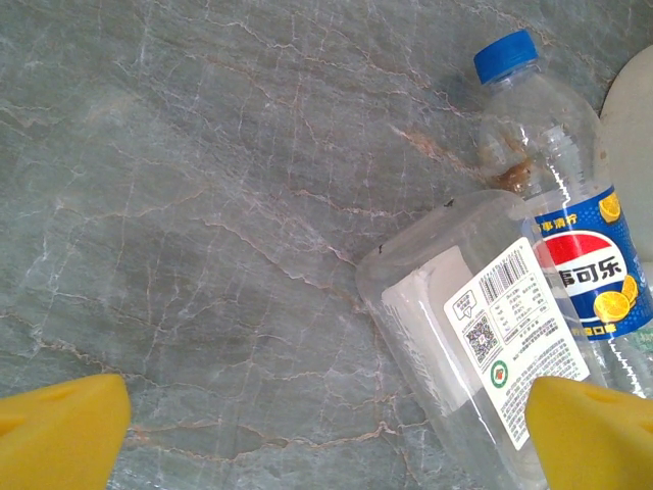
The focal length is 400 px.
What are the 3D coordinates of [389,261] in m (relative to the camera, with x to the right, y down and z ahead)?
(0.033, 0.008, 0.196)

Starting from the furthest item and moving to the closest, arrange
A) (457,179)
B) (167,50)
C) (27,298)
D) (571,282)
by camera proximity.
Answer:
(457,179)
(571,282)
(167,50)
(27,298)

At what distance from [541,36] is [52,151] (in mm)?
303

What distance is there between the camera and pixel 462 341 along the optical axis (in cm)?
17.8

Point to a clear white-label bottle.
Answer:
(480, 327)

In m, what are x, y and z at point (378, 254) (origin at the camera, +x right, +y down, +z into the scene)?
(0.029, 0.005, 0.209)

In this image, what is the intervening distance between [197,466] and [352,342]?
3.74 inches

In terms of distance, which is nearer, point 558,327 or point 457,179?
point 558,327

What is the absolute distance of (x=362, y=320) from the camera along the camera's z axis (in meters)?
0.219

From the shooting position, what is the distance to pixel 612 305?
0.211m

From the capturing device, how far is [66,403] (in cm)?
7.6

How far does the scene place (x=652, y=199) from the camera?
254mm

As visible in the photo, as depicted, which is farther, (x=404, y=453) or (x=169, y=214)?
(x=404, y=453)

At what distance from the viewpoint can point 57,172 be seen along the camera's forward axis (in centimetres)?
16.8

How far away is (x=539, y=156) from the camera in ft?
0.723

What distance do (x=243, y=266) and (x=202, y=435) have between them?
0.265 feet

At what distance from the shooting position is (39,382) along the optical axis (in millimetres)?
164

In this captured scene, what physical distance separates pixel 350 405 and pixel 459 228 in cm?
11.0

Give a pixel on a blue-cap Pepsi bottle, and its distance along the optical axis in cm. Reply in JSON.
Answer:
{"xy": [571, 240], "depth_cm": 21.0}
